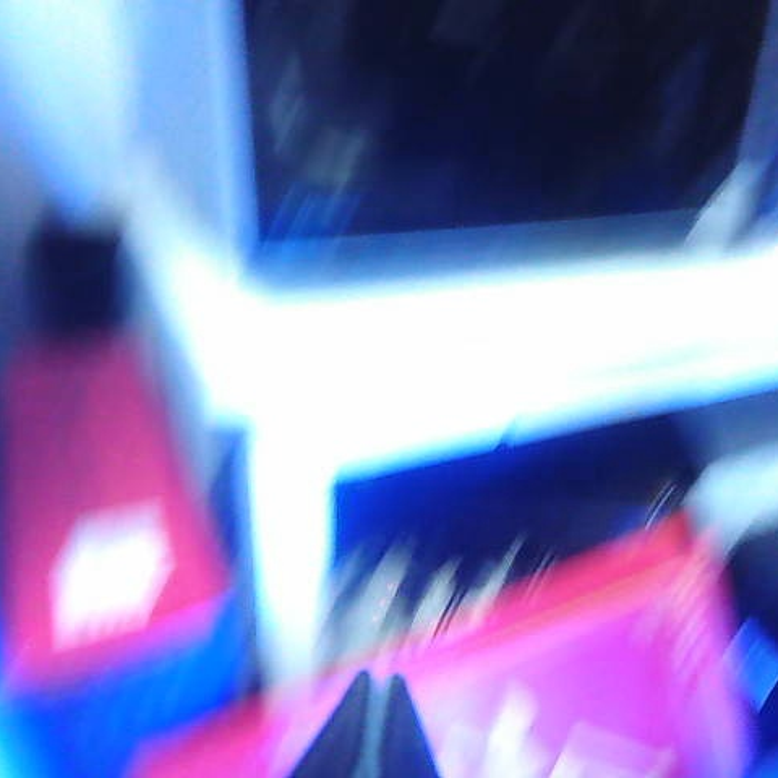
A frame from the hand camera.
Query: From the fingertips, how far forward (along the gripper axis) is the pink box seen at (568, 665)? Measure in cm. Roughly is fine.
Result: 28 cm.
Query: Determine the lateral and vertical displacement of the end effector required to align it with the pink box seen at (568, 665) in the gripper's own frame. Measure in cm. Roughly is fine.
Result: Right 9 cm; down 33 cm.
